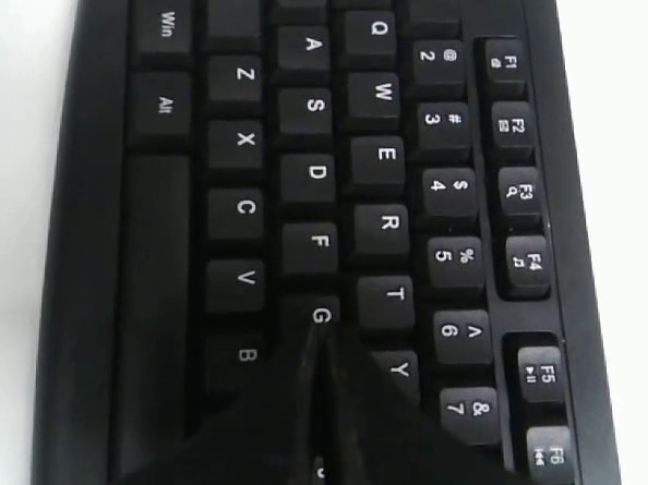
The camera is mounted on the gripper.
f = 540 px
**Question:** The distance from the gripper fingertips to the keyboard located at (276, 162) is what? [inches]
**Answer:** 2.4 inches

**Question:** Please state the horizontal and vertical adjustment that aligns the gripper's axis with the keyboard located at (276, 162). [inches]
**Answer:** left: 0.4 inches, up: 1.7 inches

